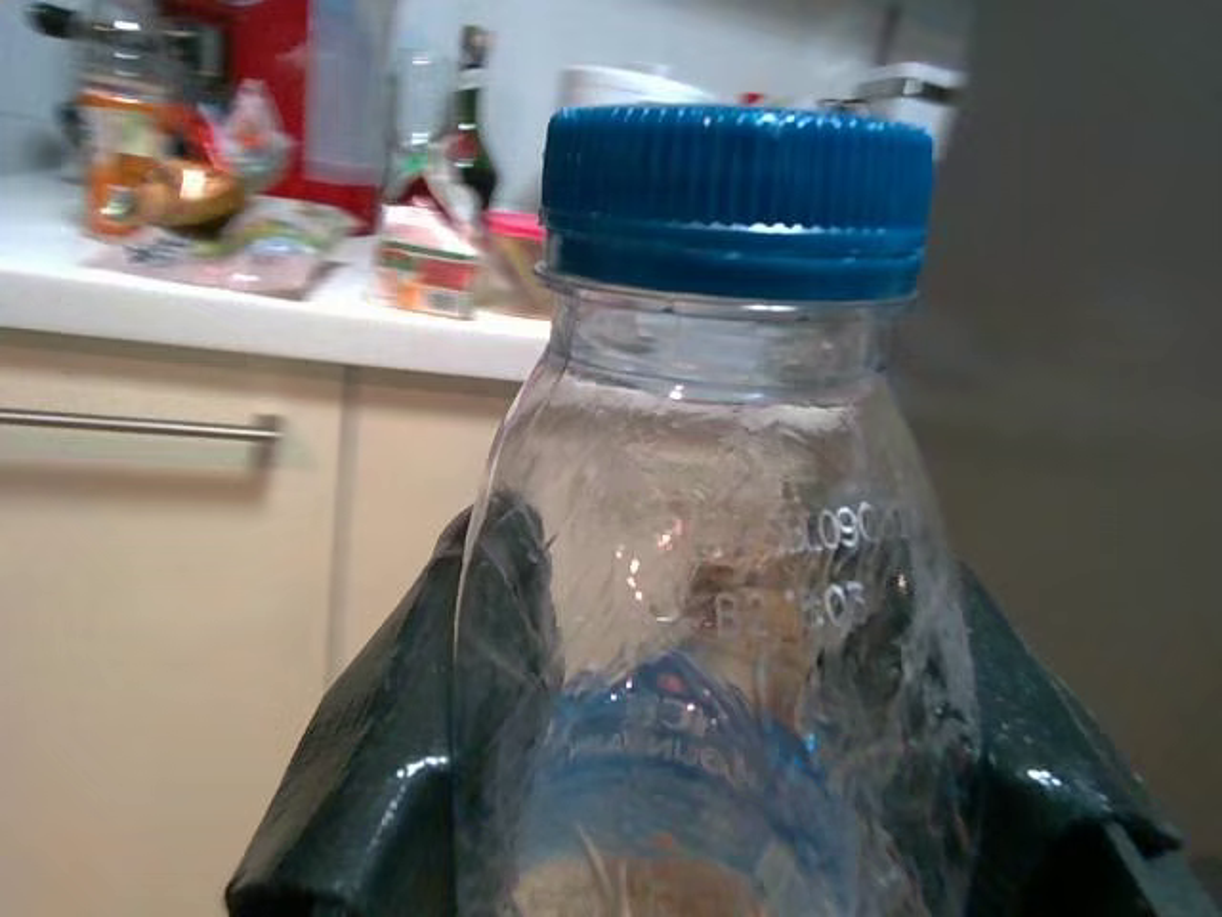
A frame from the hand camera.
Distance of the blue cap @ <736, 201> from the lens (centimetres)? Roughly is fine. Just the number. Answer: 6
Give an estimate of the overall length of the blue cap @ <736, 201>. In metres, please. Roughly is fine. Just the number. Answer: 0.03
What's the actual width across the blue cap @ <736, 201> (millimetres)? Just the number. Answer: 15
